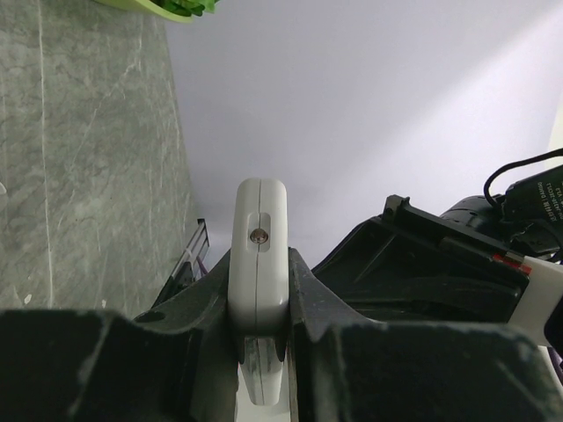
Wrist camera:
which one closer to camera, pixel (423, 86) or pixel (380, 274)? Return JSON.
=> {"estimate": "pixel (380, 274)"}
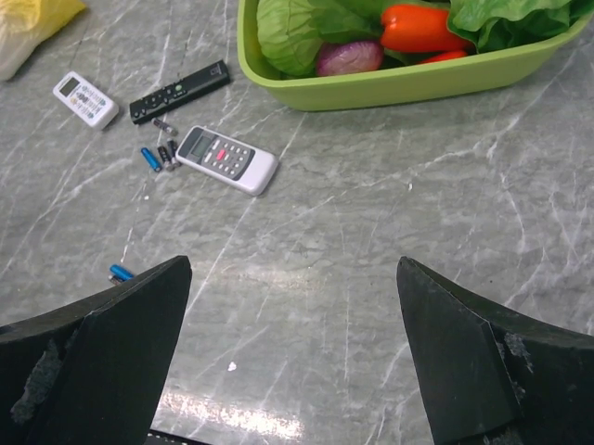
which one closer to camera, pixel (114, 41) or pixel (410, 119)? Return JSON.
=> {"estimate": "pixel (410, 119)"}
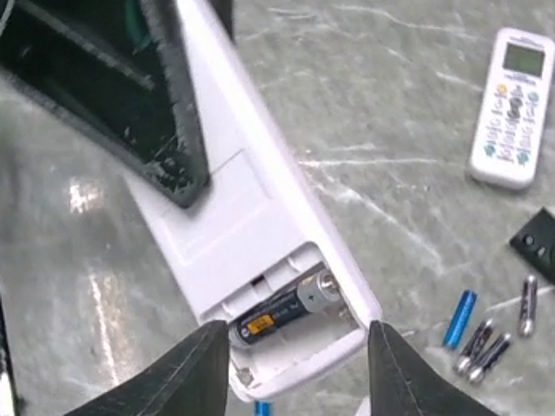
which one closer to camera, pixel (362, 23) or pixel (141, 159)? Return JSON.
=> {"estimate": "pixel (141, 159)"}
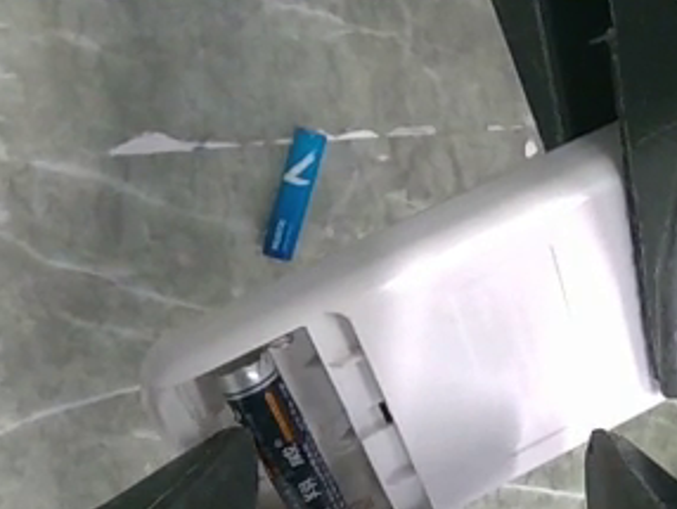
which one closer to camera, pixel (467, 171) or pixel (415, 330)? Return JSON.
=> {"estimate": "pixel (415, 330)"}
